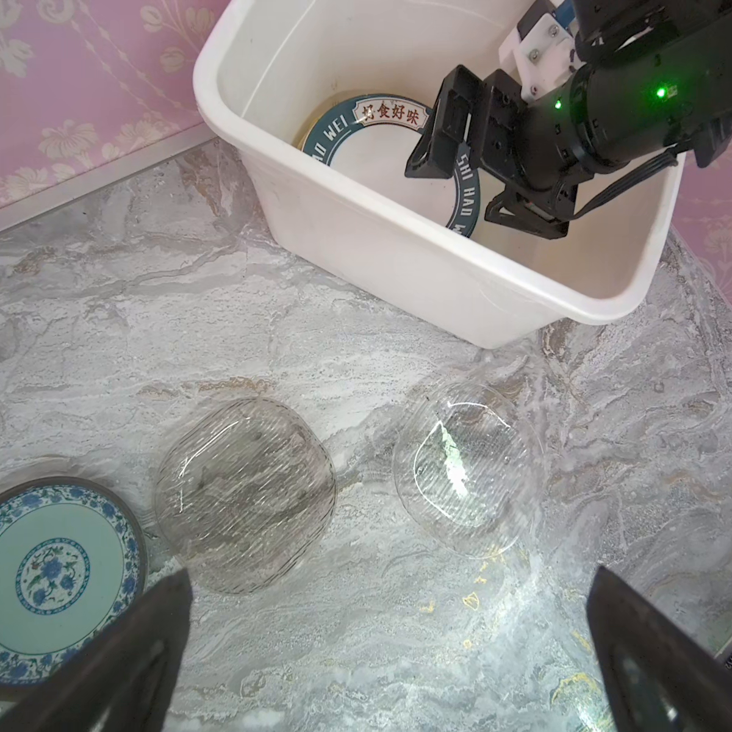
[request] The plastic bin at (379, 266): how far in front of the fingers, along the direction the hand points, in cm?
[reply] It's 29 cm.
